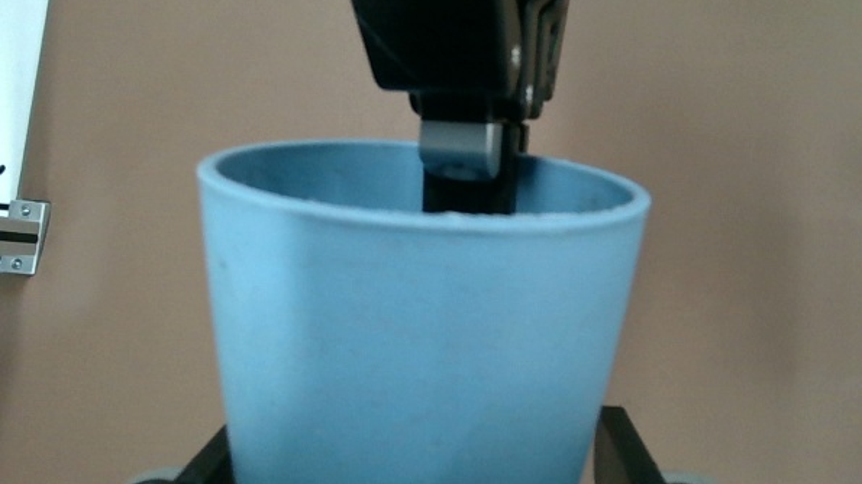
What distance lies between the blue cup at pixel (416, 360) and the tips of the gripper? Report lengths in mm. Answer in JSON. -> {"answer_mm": 84}
